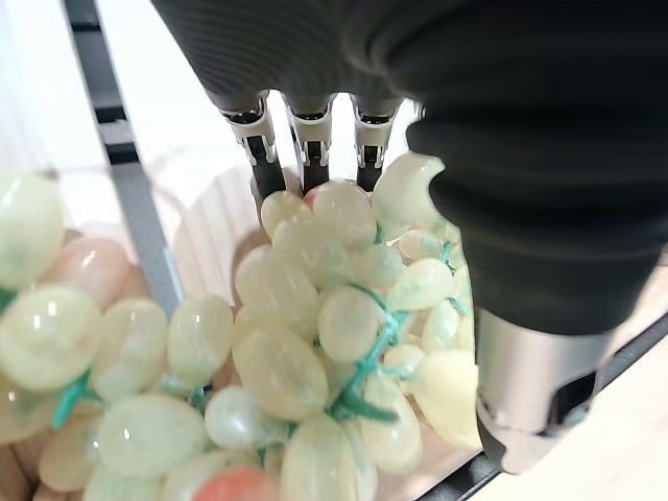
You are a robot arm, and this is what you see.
Query: Tell me the depth offset from the surface at (432,184) to the surface at (248,103). Answer in mm.
Result: 38
Query: Tell me the depth offset from the surface at (552,149) to the surface at (79,275). Answer in mm.
Result: 54
Query: Estimate how far from the lens the surface at (290,382) is. Answer in mm.
Result: 88
Query: Is distance camera to the surface at (476,300) smaller than 100 mm?
Result: yep
Query: What is the depth value of the surface at (41,418) in mm?
Result: 85
